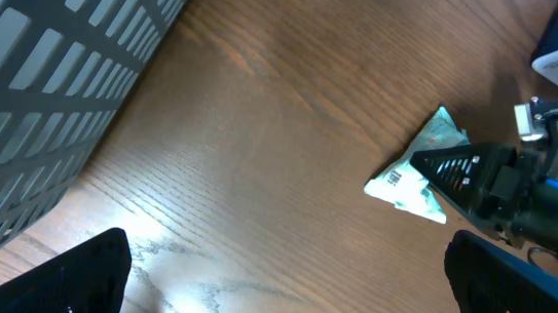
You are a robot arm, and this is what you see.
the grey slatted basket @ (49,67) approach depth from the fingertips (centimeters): 6.8
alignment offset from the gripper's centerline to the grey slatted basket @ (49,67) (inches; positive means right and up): -4.0, 1.4
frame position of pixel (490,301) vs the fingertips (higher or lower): lower
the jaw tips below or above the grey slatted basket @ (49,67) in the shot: below
